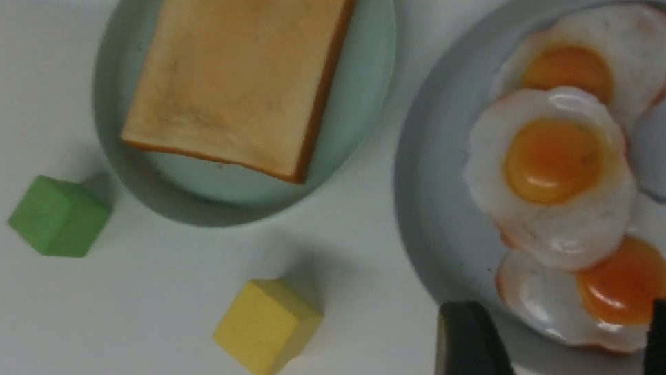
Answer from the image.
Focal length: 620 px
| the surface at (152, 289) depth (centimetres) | 36 |
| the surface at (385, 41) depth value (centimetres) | 33 |
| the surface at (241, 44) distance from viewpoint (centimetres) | 35 |
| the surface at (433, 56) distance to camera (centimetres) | 33 |
